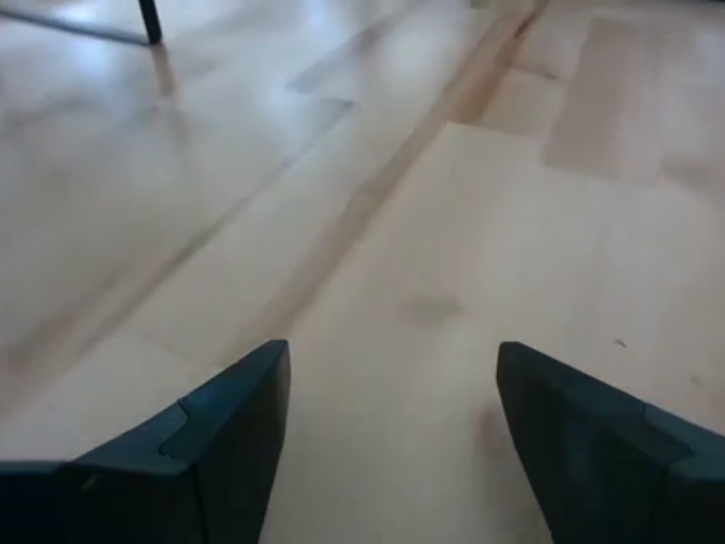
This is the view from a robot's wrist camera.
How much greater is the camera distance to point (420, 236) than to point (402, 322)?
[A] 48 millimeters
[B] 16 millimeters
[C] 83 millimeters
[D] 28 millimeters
[D]
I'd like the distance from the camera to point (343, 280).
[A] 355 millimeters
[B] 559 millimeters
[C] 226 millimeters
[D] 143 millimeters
[D]
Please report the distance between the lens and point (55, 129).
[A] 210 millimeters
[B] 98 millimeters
[A]
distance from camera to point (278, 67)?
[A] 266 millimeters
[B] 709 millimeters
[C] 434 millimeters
[A]
